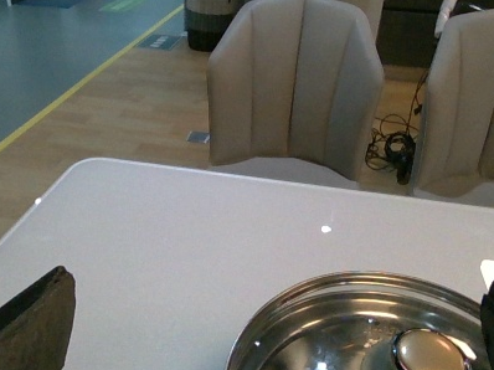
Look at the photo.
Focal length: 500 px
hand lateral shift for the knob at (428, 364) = right by 4.0 inches
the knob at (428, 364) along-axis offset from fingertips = 4.4 inches
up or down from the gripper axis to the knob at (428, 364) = down
